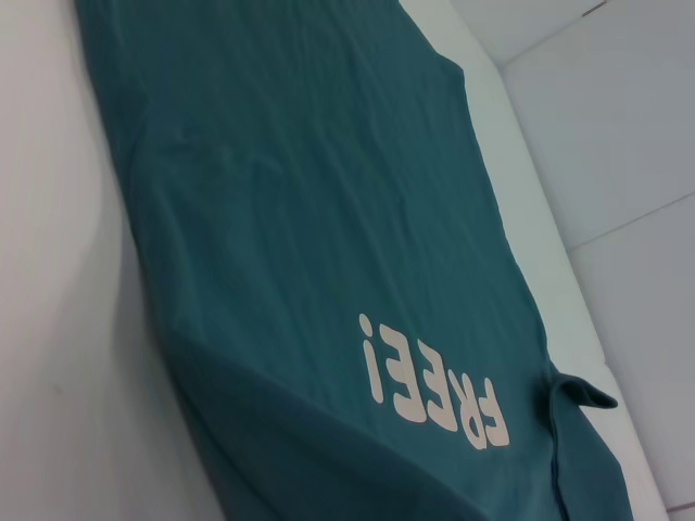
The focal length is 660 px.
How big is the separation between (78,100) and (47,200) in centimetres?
5.1

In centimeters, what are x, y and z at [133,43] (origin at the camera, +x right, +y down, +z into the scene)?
(-8.7, -9.3, 27.9)

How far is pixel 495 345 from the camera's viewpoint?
51.4cm

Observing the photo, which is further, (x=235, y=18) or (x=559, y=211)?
(x=559, y=211)

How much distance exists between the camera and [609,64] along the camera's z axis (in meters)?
1.031

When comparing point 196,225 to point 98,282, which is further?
point 196,225

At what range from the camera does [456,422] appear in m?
0.397

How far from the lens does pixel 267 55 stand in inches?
15.48

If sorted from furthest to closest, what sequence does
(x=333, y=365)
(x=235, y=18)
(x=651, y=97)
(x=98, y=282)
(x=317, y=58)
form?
(x=651, y=97) → (x=317, y=58) → (x=235, y=18) → (x=333, y=365) → (x=98, y=282)

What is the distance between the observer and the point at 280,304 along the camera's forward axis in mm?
287

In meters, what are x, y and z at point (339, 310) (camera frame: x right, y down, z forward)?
(-0.001, 0.023, 0.333)

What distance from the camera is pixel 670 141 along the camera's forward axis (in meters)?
0.940

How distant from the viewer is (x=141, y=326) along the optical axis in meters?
0.222

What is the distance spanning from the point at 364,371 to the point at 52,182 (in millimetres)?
173

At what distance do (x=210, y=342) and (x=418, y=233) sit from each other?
0.896 feet

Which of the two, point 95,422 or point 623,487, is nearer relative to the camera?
point 95,422

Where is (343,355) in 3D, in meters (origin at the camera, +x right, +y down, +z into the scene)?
(0.002, 0.043, 0.316)

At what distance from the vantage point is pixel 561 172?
3.391 feet

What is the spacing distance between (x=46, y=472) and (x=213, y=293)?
8.9 centimetres

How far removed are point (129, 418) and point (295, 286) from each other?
0.117 m

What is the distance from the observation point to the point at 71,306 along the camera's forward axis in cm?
20.2

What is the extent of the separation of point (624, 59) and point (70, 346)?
1026mm

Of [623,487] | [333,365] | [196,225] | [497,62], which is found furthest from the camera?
[497,62]
